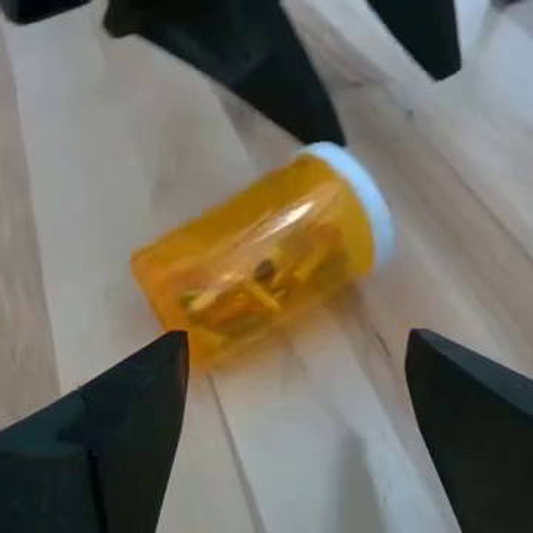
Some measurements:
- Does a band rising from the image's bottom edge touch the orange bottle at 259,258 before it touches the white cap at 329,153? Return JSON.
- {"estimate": "yes"}
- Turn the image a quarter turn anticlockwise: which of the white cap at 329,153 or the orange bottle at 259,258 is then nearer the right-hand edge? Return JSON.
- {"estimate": "the orange bottle"}
